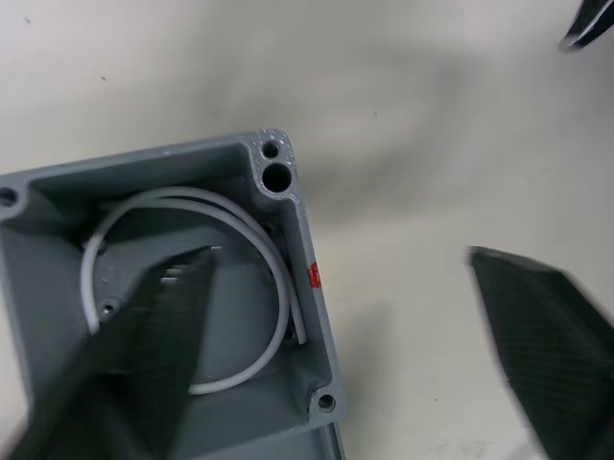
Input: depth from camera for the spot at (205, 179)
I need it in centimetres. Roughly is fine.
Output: Its depth is about 12 cm.
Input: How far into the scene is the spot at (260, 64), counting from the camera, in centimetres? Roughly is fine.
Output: It's roughly 14 cm from the lens.
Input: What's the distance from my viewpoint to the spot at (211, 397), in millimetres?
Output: Roughly 115 mm from the viewpoint.
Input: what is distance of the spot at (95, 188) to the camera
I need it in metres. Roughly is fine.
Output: 0.10 m from the camera.
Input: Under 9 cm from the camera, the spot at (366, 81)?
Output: Nope.
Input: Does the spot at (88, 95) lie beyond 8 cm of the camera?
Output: Yep.
